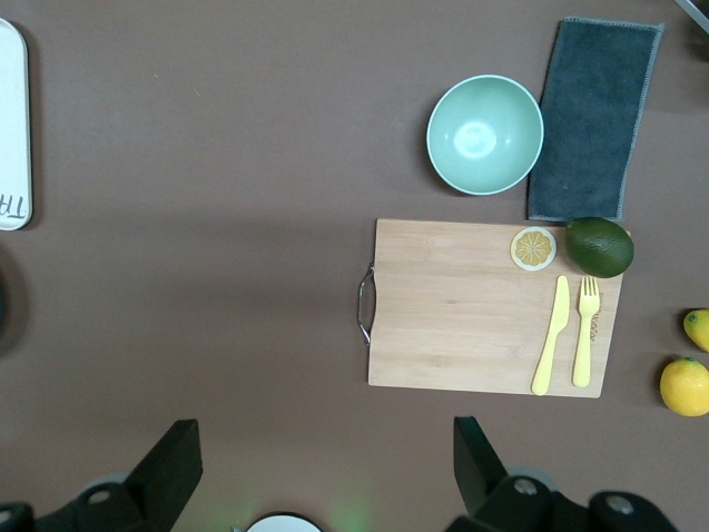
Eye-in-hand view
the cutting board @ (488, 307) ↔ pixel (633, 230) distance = 215 millimetres
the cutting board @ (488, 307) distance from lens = 580 millimetres
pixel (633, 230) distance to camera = 561 millimetres
